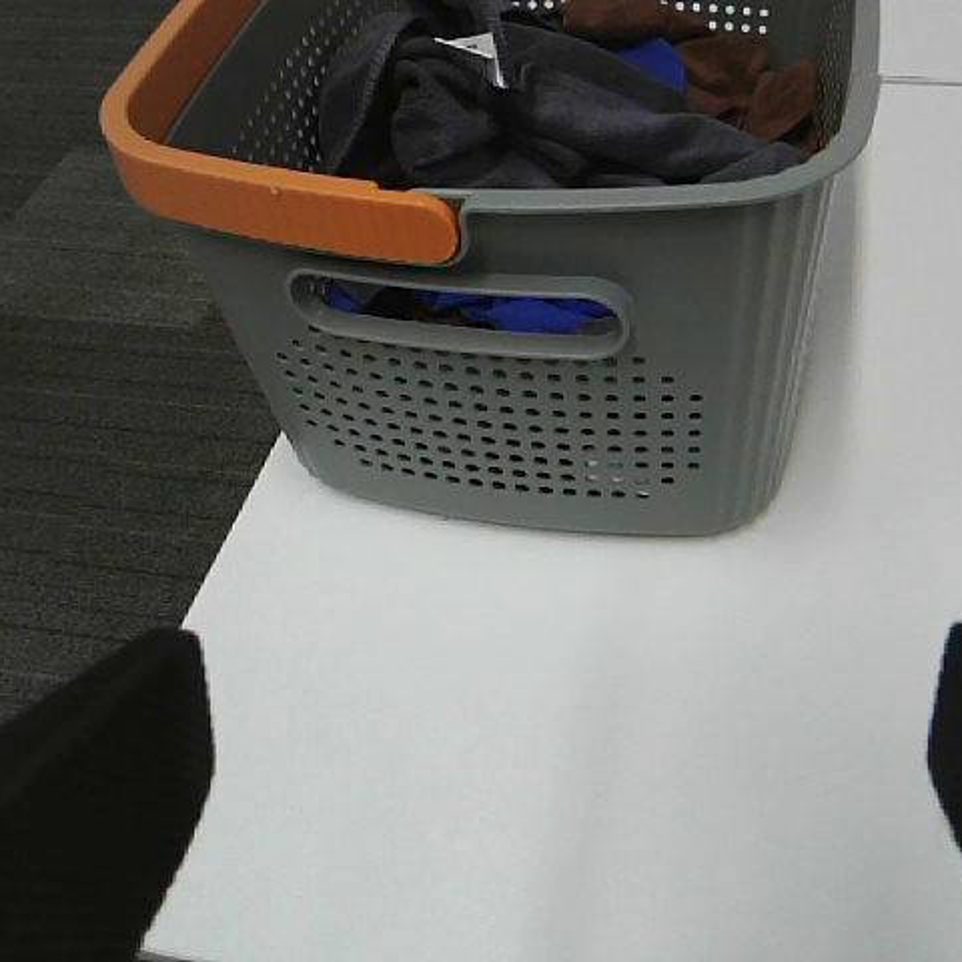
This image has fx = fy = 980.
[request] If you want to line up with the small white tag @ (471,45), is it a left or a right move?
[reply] I'd say left.
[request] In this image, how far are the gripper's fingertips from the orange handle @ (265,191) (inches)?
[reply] About 9.3in.
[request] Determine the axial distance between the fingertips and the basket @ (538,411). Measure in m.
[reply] About 0.257m, forward only.
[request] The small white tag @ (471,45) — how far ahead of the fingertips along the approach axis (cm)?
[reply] The small white tag @ (471,45) is 36.0cm ahead.
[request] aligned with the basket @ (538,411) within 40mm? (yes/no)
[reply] no
